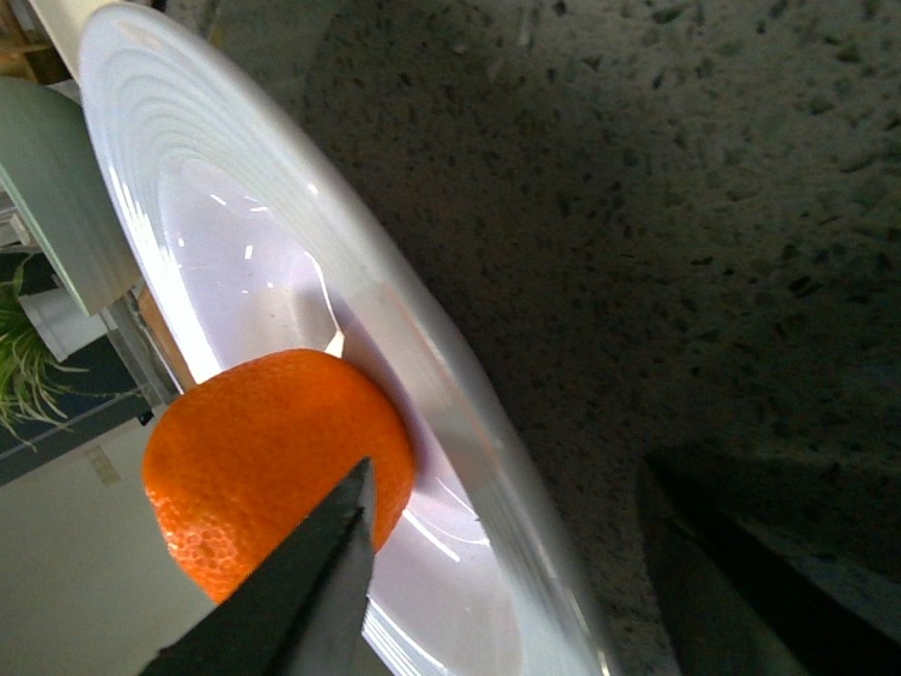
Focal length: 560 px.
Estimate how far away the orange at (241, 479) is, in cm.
14.2
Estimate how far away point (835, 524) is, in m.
0.077
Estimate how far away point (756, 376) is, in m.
0.076
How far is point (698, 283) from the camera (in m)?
0.076
